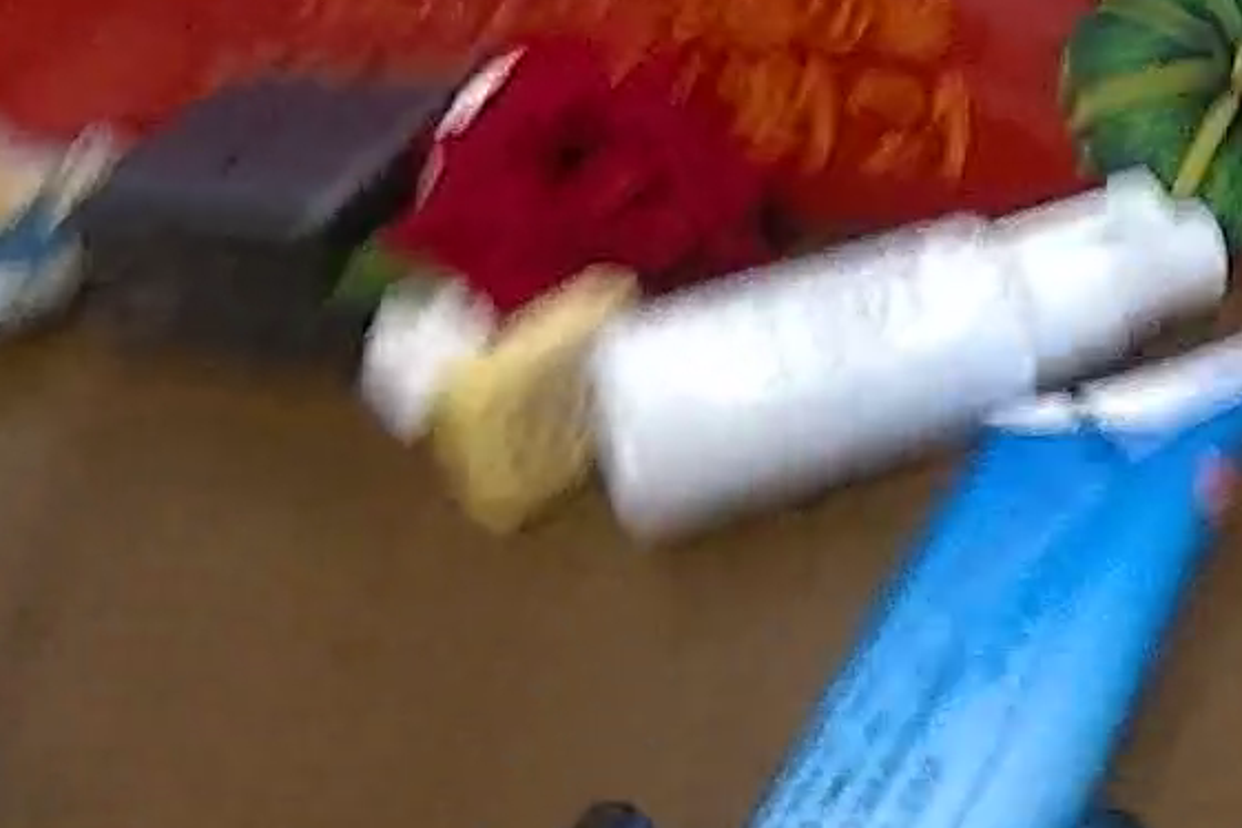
Counting the red rose at <570, 173> and the white bottle at <815, 373>, how many lie further left in the image than the white bottle at <815, 373>: one or none? One.
If the robot clears objects from right to left in the image, which does it pick first, the red rose at <570, 173> or the white bottle at <815, 373>? The white bottle.
